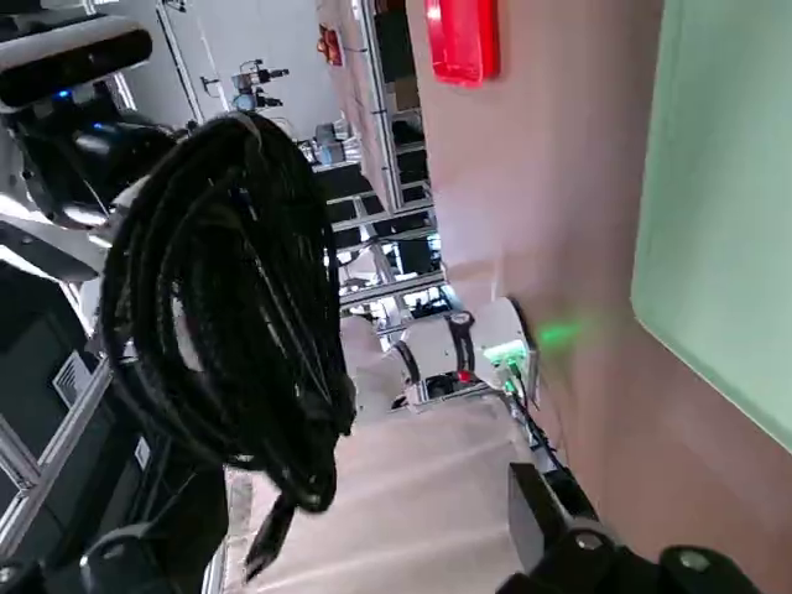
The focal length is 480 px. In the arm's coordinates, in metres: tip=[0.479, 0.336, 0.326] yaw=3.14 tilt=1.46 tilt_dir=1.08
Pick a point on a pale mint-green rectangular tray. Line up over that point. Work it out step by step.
Pale mint-green rectangular tray: pixel (713, 259)
Spot straight below the gripper: right of the image
Error right in the image: about -0.112 m
Error up in the image: about -0.218 m
Image right, in the arm's axes = (cos(yaw), sin(yaw)) = (cos(3.14), sin(3.14)) = (-1.000, 0.002)
Image up, in the arm's axes = (-sin(yaw), cos(yaw)) = (-0.002, -1.000)
Move = error right * image right + error up * image up = -0.112 * (-1.000, 0.002) + (-0.218) * (-0.002, -1.000) = (0.112, 0.218) m
Goal = tip + move = (0.479, 0.336) + (0.112, 0.218) = (0.591, 0.554) m
Length of the move = sqrt(0.112^2 + 0.218^2) = 0.245 m
Lined up to begin with (within 0.02 m)? 0.245 >= 0.02, so no
